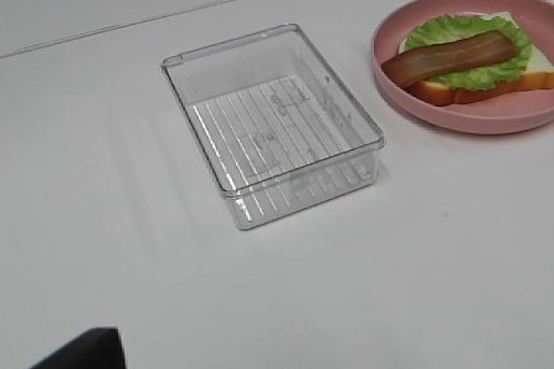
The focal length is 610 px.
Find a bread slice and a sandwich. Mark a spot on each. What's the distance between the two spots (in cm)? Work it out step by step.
Bread slice: pixel (540, 75), depth ≈ 56.2 cm
Sandwich: pixel (458, 59), depth ≈ 56.2 cm
Offset in the image plane ≈ 7.6 cm
Depth offset = 56.2 - 56.2 = 0.0 cm
Straight-line distance = √(offset in the image plane² + depth offset²) = √(7.6² + 0.0²) = 7.6 cm
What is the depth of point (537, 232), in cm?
46.6
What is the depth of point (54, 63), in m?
0.64
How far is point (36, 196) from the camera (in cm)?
51.2
